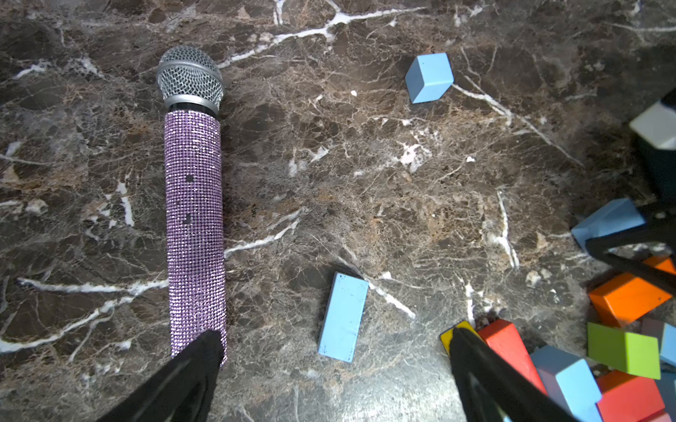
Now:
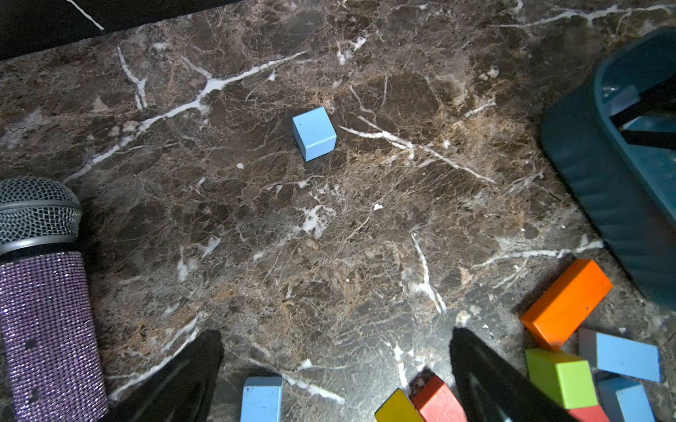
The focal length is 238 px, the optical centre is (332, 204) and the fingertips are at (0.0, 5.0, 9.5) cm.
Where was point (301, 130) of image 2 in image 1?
[422, 68]
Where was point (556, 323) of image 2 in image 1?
[627, 303]
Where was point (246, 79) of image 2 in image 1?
[370, 20]
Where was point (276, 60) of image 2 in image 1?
[398, 9]
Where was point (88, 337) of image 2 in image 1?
[219, 194]
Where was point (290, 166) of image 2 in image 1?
[397, 104]
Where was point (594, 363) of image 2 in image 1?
[659, 349]
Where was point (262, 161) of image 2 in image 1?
[373, 93]
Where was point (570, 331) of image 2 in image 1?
[638, 314]
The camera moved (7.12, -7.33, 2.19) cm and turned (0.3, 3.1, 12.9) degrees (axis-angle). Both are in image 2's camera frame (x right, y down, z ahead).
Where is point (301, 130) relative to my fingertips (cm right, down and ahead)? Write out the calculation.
Same point in image 1: (422, 68)
Lens distortion: small
Without the rotation = (422, 68) rotated by (-0.3, -3.1, -12.9) degrees = (376, 57)
Shift in x = 376 - 301 = 75 px
Pixels from centre = 376 - 332 = 44 px
Depth = (focal length * move right - pixels from centre * move ahead) / shift = (238 * 7.12 - 44 * 2.19) / 75 = (1694.56 - 96.36) / 75 = 1598.2 / 75 = 21.3 cm
Right of the camera ≈ -2.7 cm
Down from the camera ≈ -6.2 cm
From the fingertips = (right, down, depth) - fingertips = (-2.7, -6.2, 21.3) - (0.0, 5.0, 9.5) = (-2.7, -11.2, 11.8) cm
Is that point where the fingertips would close? no
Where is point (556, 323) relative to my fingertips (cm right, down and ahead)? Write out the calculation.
Same point in image 1: (627, 303)
Lens distortion: small
Without the rotation = (627, 303) rotated by (-0.3, -3.1, -12.9) degrees = (610, 235)
Shift in y = 235 - 323 = -88 px
Pixels from centre = 235 - 204 = 31 px
Depth = (focal length * move down - pixels from centre * move ahead) / shift = (238 * (-7.33) - 31 * 2.19) / (-88) = (-1744.54 - 67.89) / (-88) = -1812.43 / (-88) = 20.6 cm
Right of the camera ≈ 19.5 cm
Down from the camera ≈ 9.7 cm
From the fingertips = (right, down, depth) - fingertips = (19.5, 9.7, 20.6) - (0.0, 5.0, 9.5) = (19.5, 4.7, 11.1) cm
Is that point where the fingertips would close? no
